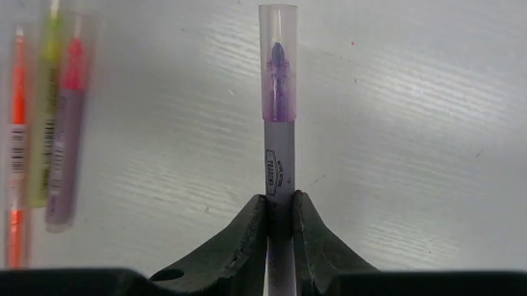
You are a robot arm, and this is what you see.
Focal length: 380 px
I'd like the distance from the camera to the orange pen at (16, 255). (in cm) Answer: 21.5 cm
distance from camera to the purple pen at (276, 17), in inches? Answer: 5.0 in
